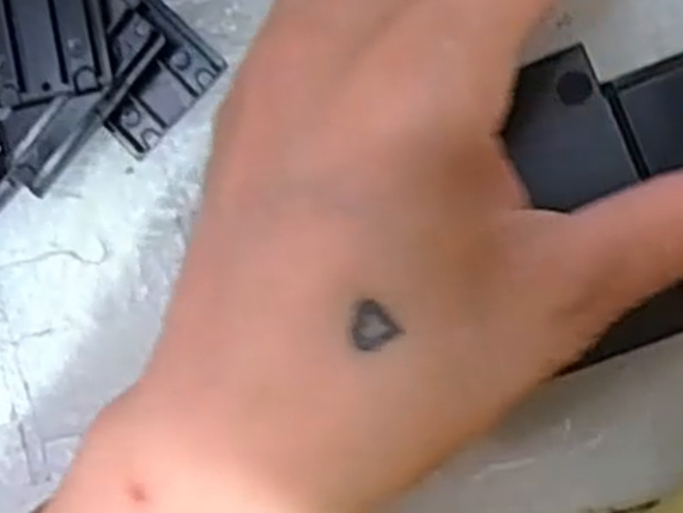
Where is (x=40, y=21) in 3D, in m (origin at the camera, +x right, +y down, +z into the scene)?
(-0.078, -0.061, 0.255)

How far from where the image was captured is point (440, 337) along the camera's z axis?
16.4cm

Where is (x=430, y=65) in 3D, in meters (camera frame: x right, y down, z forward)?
(0.013, -0.029, 0.152)

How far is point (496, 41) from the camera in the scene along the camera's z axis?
6.13 inches

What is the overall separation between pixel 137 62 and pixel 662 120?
0.430 feet

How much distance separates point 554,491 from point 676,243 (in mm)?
105

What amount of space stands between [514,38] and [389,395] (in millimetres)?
60

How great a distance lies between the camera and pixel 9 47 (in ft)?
0.840

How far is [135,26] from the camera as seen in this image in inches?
10.25

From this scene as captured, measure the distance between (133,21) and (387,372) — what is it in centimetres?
14.1

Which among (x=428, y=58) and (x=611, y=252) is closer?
(x=428, y=58)

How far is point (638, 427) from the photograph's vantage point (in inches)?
10.12

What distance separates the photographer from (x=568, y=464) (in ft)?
0.858

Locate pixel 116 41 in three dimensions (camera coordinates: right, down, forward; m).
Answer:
(-0.059, -0.056, 0.259)

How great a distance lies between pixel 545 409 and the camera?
0.847ft

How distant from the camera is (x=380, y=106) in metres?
0.153

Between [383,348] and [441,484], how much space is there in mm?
113

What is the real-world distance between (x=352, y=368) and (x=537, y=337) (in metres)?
0.033

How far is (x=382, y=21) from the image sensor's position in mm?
157
